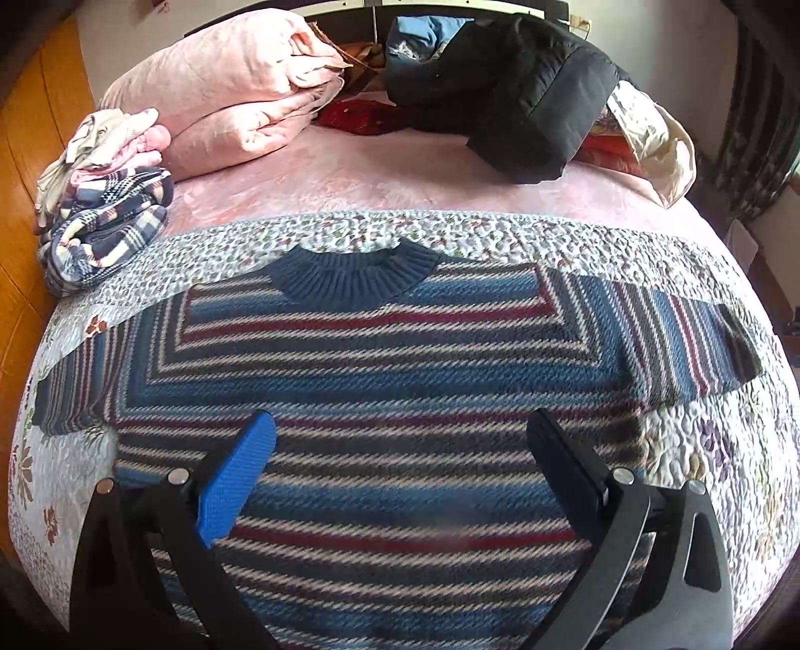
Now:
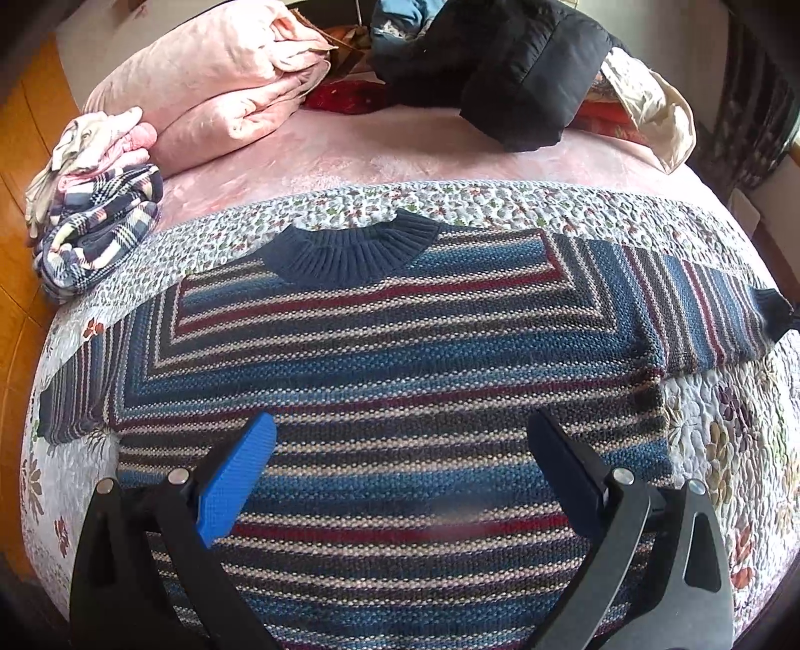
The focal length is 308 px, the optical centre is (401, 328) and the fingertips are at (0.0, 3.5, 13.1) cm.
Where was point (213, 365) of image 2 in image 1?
[217, 375]
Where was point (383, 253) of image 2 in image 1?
[384, 279]
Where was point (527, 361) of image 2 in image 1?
[514, 390]
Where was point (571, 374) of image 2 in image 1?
[555, 404]
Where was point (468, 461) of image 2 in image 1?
[454, 479]
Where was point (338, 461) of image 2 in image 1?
[332, 473]
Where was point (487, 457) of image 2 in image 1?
[472, 477]
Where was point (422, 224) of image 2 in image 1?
[423, 253]
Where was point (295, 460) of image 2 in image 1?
[292, 470]
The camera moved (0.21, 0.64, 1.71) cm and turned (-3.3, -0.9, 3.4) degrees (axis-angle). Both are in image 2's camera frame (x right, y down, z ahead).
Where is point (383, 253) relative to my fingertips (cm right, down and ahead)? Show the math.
Match in image 1: (384, 279)
Lens distortion: small
With the camera's turn undone = (384, 279) rotated by (3.3, 0.9, -3.4) degrees = (385, 262)
Disparity in y = 262 - 253 = 9 px, too small to triangulate
Depth ≈ 29.0 cm
Right of the camera ≈ -1.8 cm
Down from the camera ≈ -7.3 cm
Offset = (right, down, depth) - fingertips = (-1.8, -7.3, 29.0) - (0.0, 3.5, 13.1) = (-1.8, -10.8, 15.9) cm
Between the fingers? no
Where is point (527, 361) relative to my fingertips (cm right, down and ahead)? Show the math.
Match in image 1: (514, 390)
Lens distortion: small
With the camera's turn undone = (514, 390) rotated by (3.3, 0.9, -3.4) degrees = (521, 365)
Disparity in x = 521 - 527 = -6 px, too small to triangulate
Depth ≈ 22.3 cm
Right of the camera ≈ 9.8 cm
Down from the camera ≈ 2.5 cm
Offset = (right, down, depth) - fingertips = (9.8, 2.5, 22.3) - (0.0, 3.5, 13.1) = (9.8, -1.0, 9.2) cm
Between the fingers? no
